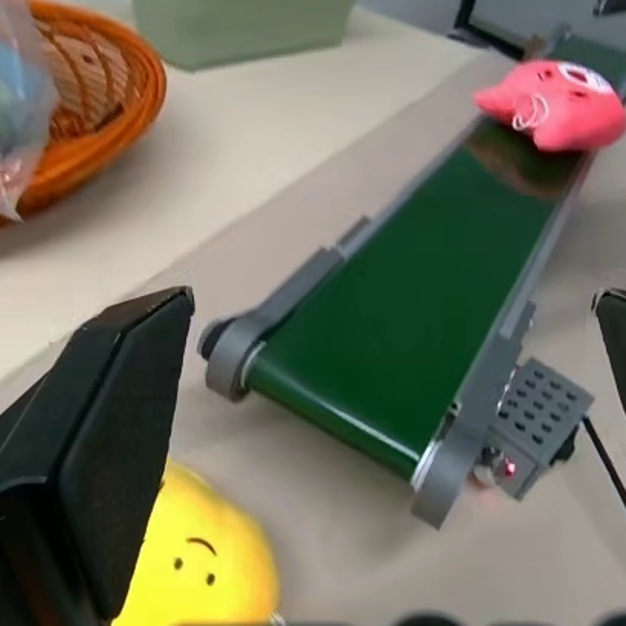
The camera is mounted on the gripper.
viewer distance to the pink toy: 376 millimeters.
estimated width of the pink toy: 81 millimeters.
